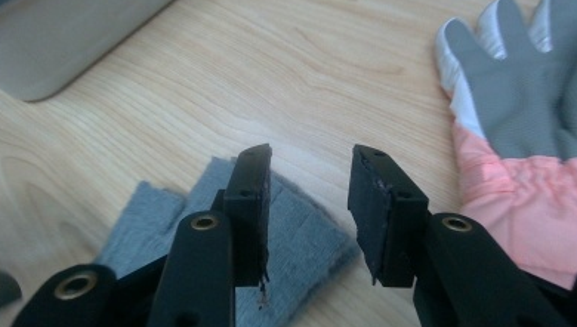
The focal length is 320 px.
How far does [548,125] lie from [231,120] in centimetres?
17.9

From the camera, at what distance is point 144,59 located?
0.27 metres

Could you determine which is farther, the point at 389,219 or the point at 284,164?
the point at 284,164

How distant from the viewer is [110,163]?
22.1 centimetres

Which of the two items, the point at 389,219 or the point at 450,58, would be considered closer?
the point at 389,219

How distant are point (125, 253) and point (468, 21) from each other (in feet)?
0.96

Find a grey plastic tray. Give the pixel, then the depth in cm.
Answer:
[56,42], 24.2 cm

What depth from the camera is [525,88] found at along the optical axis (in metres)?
0.17

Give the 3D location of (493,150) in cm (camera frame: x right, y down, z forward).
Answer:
(10.0, -0.7, 15.9)

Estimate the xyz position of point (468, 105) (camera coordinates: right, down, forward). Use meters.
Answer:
(0.099, -0.032, 0.178)

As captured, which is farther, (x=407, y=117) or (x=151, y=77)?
(x=151, y=77)

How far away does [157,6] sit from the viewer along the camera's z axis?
0.983ft

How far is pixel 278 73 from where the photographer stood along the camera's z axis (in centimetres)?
24.7

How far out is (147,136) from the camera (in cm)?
22.9

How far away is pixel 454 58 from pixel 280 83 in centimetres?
11.7

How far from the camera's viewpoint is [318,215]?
171 mm

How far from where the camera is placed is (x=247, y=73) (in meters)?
0.25

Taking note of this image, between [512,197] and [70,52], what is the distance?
0.32m
